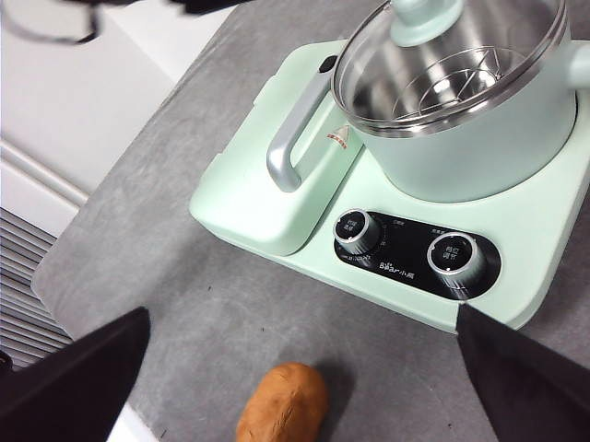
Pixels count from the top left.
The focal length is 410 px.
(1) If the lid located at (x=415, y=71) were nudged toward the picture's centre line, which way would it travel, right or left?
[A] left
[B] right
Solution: [A] left
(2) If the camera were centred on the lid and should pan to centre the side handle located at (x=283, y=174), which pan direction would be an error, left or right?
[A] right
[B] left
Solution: [A] right
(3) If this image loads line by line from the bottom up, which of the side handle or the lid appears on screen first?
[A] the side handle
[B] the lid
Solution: [A] the side handle
